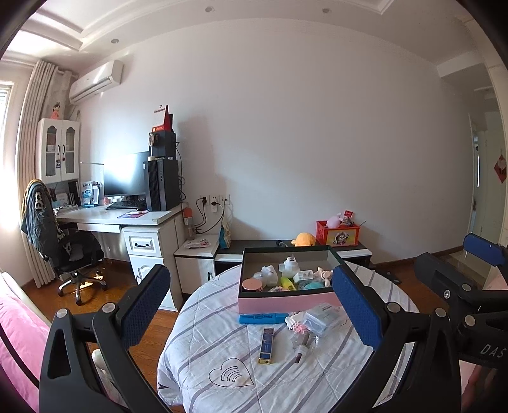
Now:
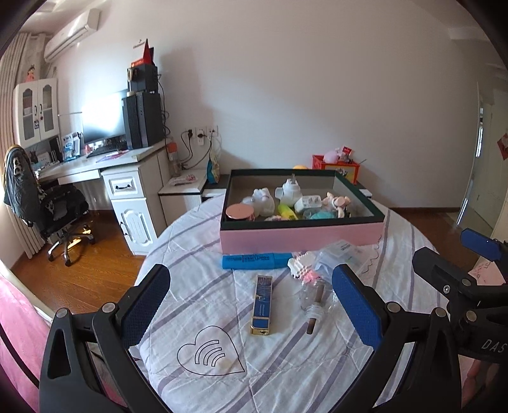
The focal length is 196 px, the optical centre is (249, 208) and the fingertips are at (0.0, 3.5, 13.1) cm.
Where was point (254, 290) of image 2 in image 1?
[261, 337]
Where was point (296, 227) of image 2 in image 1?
[292, 295]
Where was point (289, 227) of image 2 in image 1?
[287, 295]
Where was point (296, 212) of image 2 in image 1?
[294, 282]
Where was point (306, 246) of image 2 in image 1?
[299, 308]
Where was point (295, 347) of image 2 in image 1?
[287, 371]
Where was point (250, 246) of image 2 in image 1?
[259, 308]
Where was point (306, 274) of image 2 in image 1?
[297, 327]
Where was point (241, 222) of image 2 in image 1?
[253, 292]
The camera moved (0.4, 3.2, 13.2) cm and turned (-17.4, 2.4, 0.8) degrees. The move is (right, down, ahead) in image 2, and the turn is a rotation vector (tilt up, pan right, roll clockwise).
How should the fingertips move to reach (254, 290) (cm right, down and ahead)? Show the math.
Match in image 1: (261, 337)
Lens distortion: too large to triangulate
Depth by eye ≈ 23.5 cm
Right of the camera ≈ 0.6 cm
Down from the camera ≈ 10.5 cm
From the fingertips = (right, down, depth) − fingertips = (0.6, 10.5, 23.5) − (0.0, 3.5, 13.1) = (0.6, 7.0, 10.4) cm
Would closing now pinch that exact spot? no
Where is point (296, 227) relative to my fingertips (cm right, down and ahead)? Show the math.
Match in image 1: (292, 295)
Lens distortion: too large to triangulate
Depth by eye ≈ 27.9 cm
Right of the camera ≈ 6.9 cm
Down from the camera ≈ 2.7 cm
From the fingertips = (right, down, depth) − fingertips = (6.9, 2.7, 27.9) − (0.0, 3.5, 13.1) = (6.9, -0.8, 14.8) cm
Would closing now pinch that exact spot? no
